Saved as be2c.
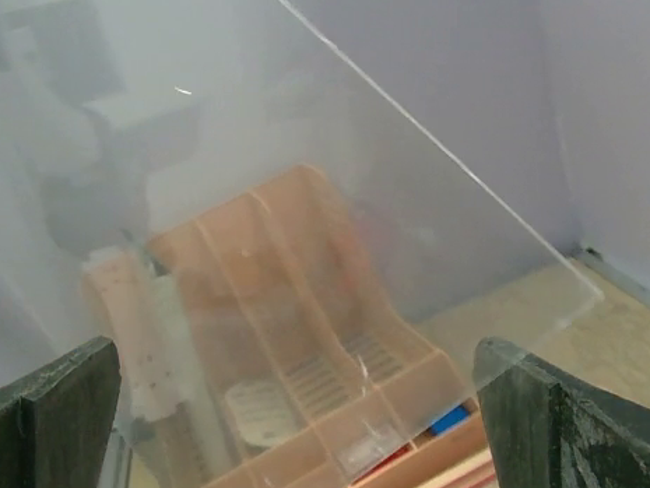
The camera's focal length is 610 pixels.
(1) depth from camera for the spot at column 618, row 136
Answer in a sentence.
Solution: The depth at the spot at column 618, row 136 is 0.739 metres.
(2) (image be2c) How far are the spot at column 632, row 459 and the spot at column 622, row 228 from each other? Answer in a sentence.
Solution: Taking depth into account, the spot at column 632, row 459 and the spot at column 622, row 228 are 0.804 metres apart.
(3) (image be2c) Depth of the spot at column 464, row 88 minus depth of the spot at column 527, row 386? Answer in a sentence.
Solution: The camera's distance to the spot at column 464, row 88 is greater than its distance to the spot at column 527, row 386 by 0.713 metres.
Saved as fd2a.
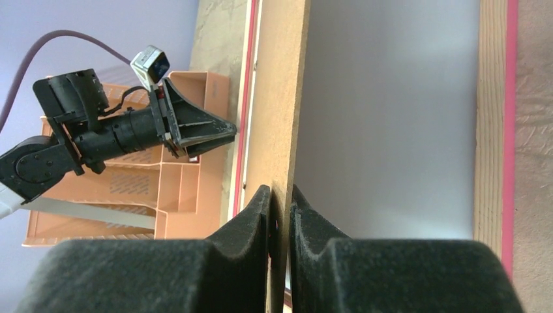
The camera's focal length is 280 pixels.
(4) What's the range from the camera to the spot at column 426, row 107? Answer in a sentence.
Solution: In this image, the depth of the spot at column 426, row 107 is roughly 0.215 metres.
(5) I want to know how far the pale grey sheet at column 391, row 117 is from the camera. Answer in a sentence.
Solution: Looking through the camera, the pale grey sheet at column 391, row 117 is about 0.239 metres away.
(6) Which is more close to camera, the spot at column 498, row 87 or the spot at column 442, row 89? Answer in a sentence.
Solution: Of the spot at column 442, row 89 and the spot at column 498, row 87, the one nearer the lens is the spot at column 498, row 87.
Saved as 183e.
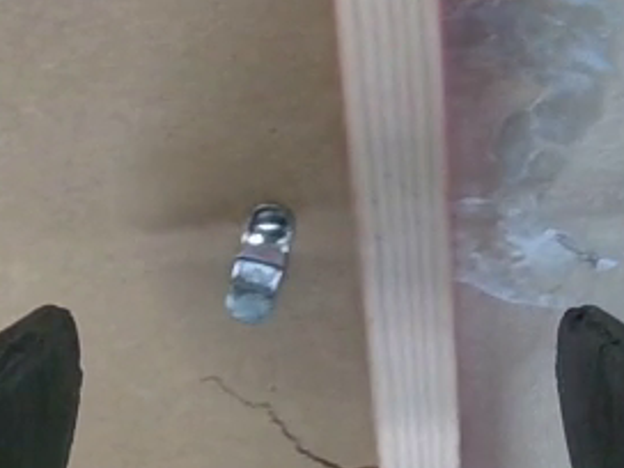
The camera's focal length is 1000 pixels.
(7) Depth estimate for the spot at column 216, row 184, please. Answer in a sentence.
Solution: The range from the camera to the spot at column 216, row 184 is 0.165 metres.
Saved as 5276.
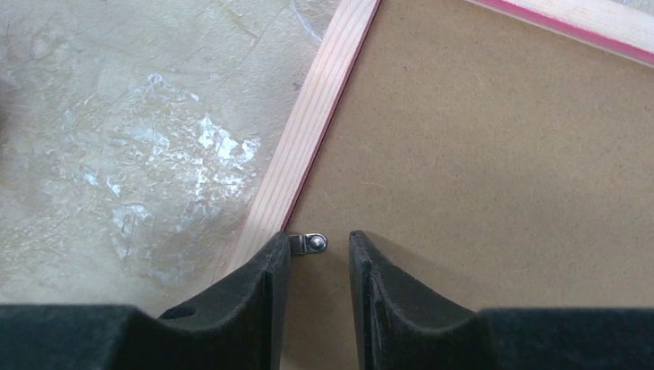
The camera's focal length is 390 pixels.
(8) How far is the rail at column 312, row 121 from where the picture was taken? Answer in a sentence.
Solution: The depth at the rail at column 312, row 121 is 0.161 metres.
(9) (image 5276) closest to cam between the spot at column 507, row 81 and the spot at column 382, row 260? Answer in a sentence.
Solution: Checking the spot at column 507, row 81 against the spot at column 382, row 260, the one with less depth is the spot at column 382, row 260.
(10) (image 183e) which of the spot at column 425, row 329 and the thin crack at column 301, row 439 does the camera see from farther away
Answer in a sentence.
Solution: Of the spot at column 425, row 329 and the thin crack at column 301, row 439, the camera is farther from the thin crack at column 301, row 439.
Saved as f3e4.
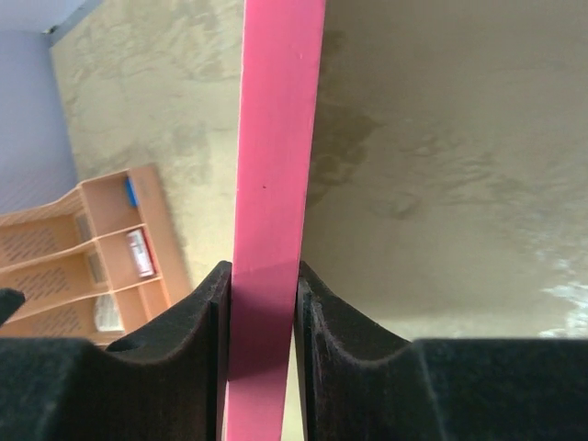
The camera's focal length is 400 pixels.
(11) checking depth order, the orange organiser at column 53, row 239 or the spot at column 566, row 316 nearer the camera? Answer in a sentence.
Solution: Of the orange organiser at column 53, row 239 and the spot at column 566, row 316, nearest the camera position is the spot at column 566, row 316.
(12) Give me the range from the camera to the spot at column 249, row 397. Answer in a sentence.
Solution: The distance between the camera and the spot at column 249, row 397 comes out to 0.130 metres.
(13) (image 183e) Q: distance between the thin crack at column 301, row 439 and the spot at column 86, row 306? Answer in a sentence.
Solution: The straight-line distance between the thin crack at column 301, row 439 and the spot at column 86, row 306 is 0.048 metres.
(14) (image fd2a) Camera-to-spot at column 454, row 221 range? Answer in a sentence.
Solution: The spot at column 454, row 221 has a depth from the camera of 0.191 metres.
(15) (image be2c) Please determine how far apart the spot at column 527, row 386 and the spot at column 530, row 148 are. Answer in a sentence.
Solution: Measured in 3D, the distance from the spot at column 527, row 386 to the spot at column 530, row 148 is 0.816 metres.
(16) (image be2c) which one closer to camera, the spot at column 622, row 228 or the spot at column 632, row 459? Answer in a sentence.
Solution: Between the spot at column 622, row 228 and the spot at column 632, row 459, the one closer to the camera is the spot at column 632, row 459.
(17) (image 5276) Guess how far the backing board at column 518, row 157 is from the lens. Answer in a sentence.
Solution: The backing board at column 518, row 157 appears at a camera distance of 0.156 metres.
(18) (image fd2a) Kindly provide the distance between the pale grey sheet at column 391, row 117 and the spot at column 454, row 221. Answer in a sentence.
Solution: The actual distance between the pale grey sheet at column 391, row 117 and the spot at column 454, row 221 is close to 0.095 metres.
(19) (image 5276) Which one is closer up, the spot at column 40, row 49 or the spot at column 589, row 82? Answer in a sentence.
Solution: In the comparison between the spot at column 40, row 49 and the spot at column 589, row 82, the closer to the camera is the spot at column 589, row 82.
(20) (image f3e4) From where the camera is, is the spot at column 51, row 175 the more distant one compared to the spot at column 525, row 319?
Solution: yes
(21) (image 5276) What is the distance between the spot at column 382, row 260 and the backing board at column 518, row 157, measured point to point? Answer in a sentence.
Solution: A straight line from the spot at column 382, row 260 to the backing board at column 518, row 157 would be 0.083 metres long.
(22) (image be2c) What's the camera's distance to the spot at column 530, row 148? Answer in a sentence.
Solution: The z-distance from the camera to the spot at column 530, row 148 is 0.875 metres.
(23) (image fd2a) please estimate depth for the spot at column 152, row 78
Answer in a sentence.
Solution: The depth at the spot at column 152, row 78 is 0.413 metres.
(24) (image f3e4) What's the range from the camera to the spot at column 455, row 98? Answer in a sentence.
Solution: The range from the camera to the spot at column 455, row 98 is 0.322 metres.
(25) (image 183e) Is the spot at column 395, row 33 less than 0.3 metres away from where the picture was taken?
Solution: yes
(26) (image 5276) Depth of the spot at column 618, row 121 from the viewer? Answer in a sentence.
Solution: In camera coordinates, the spot at column 618, row 121 has a depth of 0.154 metres.
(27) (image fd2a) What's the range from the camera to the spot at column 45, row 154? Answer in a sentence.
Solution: From where the picture was taken, the spot at column 45, row 154 is about 0.348 metres away.
